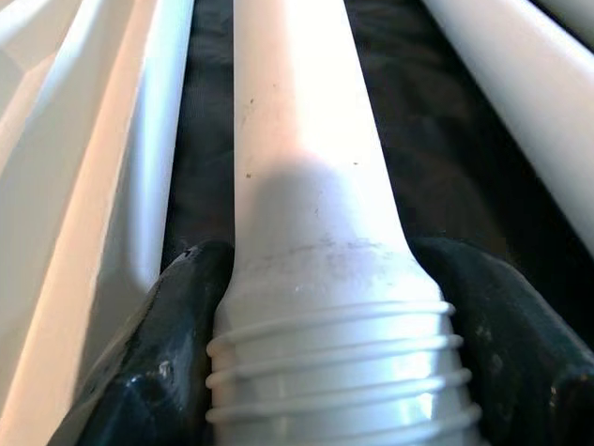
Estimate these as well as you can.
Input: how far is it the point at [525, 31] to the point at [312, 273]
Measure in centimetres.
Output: approx. 11.0 centimetres
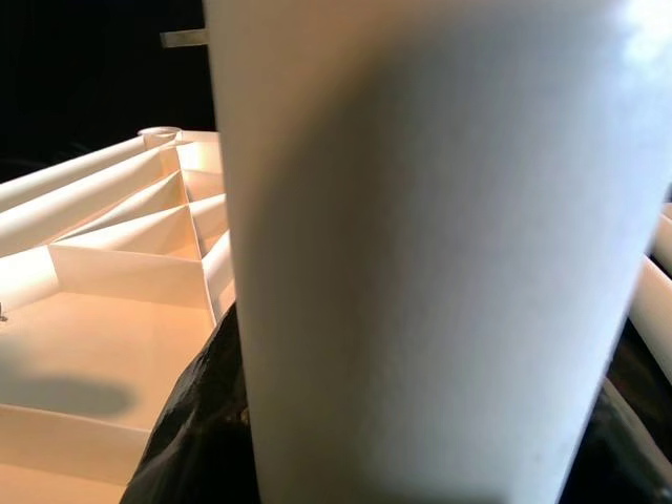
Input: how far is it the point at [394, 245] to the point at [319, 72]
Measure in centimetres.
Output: approx. 2.0 centimetres
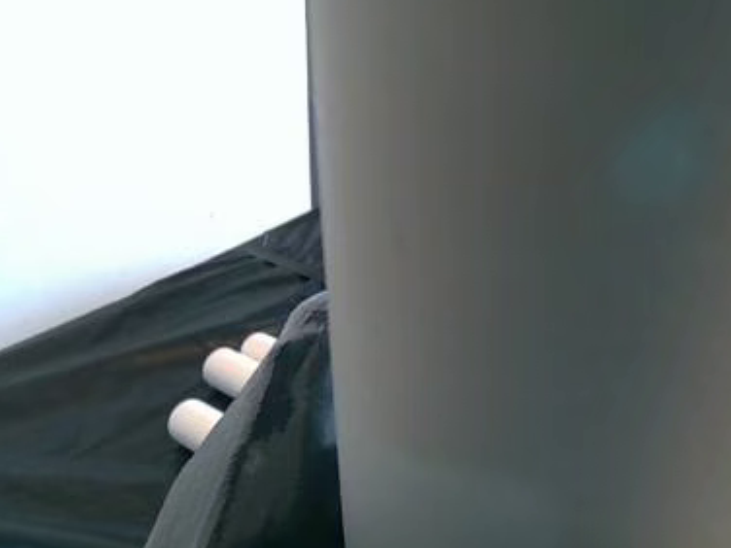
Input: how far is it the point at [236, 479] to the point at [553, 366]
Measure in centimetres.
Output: approx. 2.6 centimetres
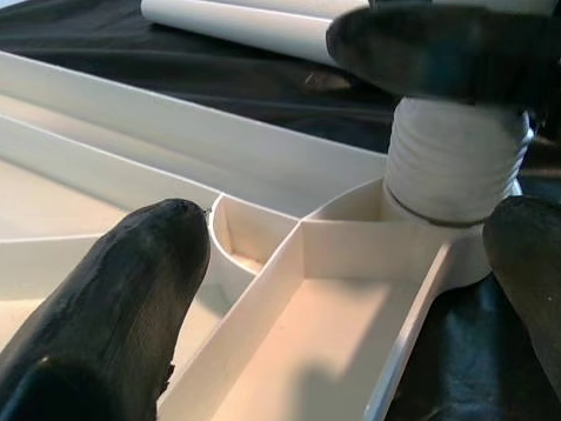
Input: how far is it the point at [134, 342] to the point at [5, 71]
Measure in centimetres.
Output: approx. 34.7 centimetres
